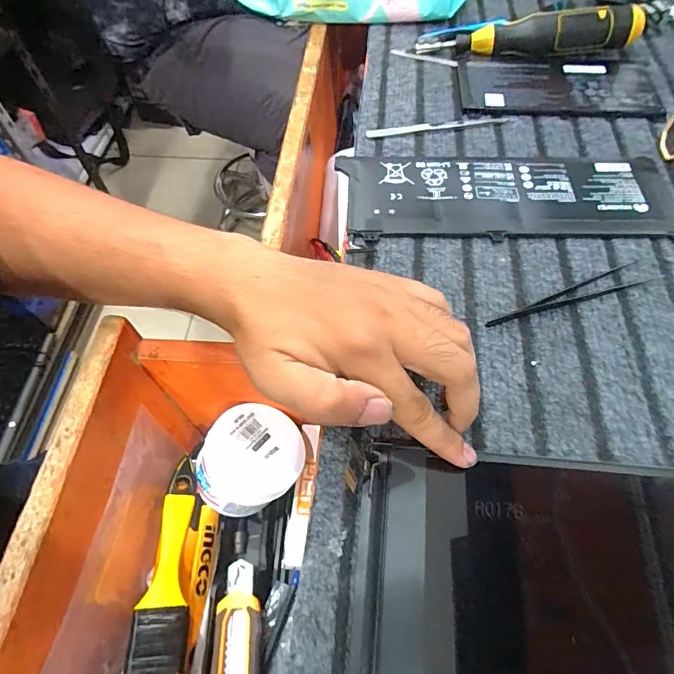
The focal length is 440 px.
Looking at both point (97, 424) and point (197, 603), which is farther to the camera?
point (197, 603)

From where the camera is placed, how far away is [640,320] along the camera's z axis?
294 mm

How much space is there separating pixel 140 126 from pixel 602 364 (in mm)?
1924

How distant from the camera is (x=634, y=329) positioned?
29.1 cm

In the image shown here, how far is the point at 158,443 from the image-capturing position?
1.238 ft

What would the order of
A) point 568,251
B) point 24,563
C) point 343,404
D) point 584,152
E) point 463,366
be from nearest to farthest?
point 343,404, point 463,366, point 24,563, point 568,251, point 584,152

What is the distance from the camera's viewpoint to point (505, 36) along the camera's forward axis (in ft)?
1.504

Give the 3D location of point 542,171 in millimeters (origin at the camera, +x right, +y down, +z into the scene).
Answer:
(171, -137, 368)

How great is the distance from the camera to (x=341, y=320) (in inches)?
8.33

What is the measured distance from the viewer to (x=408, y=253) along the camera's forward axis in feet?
1.105

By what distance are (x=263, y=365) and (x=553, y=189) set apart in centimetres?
29.1

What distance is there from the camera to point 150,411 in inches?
14.06

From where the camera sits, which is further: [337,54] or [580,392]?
[337,54]

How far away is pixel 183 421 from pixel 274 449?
0.112m

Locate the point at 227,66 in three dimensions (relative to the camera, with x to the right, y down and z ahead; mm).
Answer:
(-194, -482, 830)

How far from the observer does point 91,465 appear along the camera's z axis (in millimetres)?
283

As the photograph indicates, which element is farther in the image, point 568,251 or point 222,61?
point 222,61

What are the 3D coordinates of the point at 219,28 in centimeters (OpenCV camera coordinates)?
(-21.5, -56.5, 85.9)

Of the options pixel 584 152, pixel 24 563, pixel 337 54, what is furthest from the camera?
pixel 337 54

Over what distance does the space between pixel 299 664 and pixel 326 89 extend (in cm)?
57.1

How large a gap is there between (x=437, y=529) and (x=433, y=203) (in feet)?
3.007

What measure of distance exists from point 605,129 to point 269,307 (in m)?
0.379

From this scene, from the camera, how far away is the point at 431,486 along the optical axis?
3.560 feet
